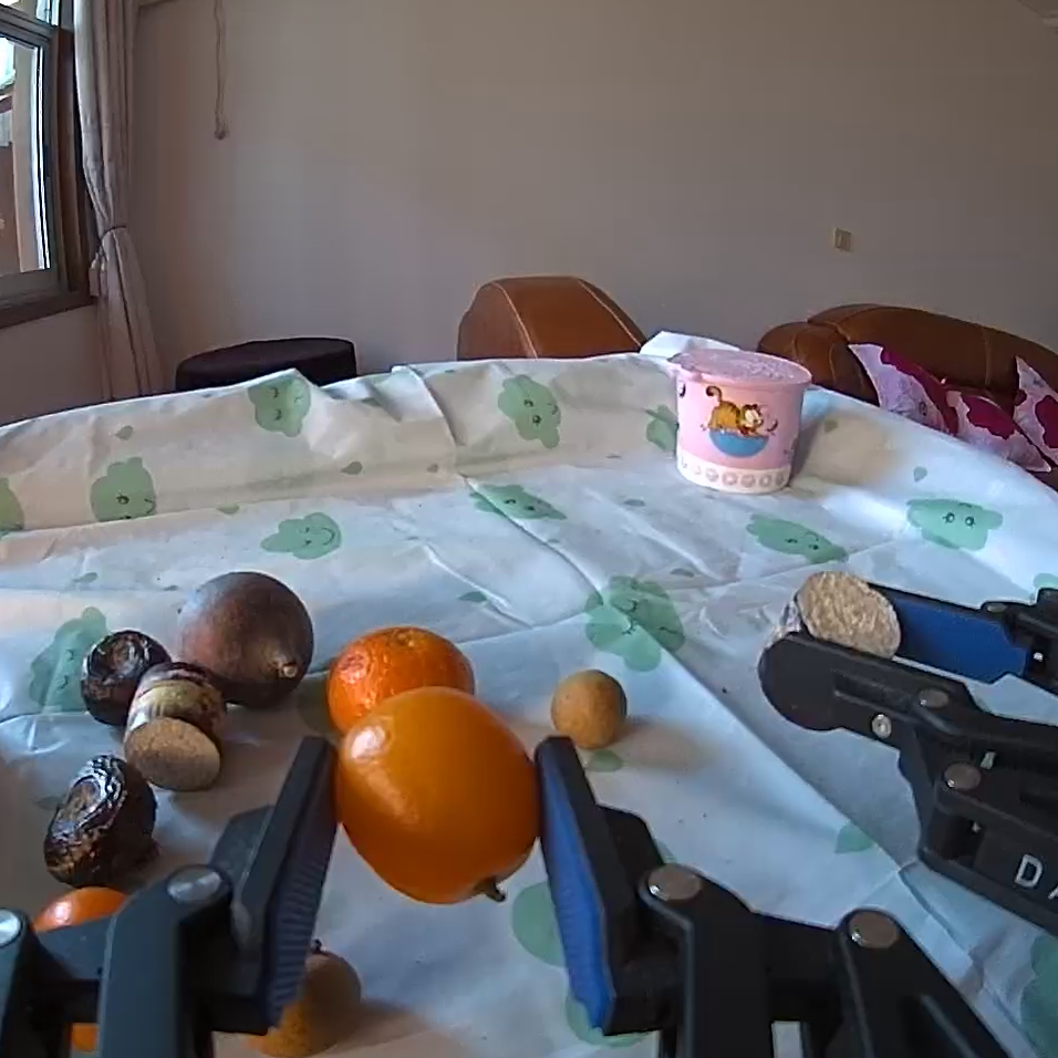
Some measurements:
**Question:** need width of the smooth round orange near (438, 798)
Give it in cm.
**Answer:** ~3.2 cm

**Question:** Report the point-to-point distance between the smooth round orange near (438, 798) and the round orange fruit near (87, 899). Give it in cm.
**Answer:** ~9.2 cm

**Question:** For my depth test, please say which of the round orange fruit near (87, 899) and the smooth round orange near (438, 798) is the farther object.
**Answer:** The round orange fruit

